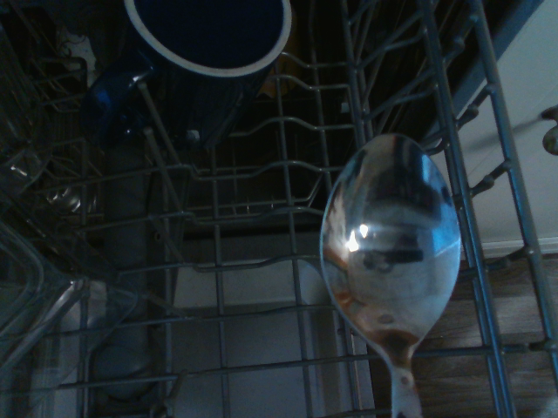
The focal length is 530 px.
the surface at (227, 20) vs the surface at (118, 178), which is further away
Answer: The surface at (118, 178)
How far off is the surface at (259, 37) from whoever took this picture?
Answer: 28.6 cm
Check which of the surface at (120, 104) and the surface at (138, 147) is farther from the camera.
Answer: The surface at (138, 147)
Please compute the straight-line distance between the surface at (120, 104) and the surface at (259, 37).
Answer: 8.2 cm
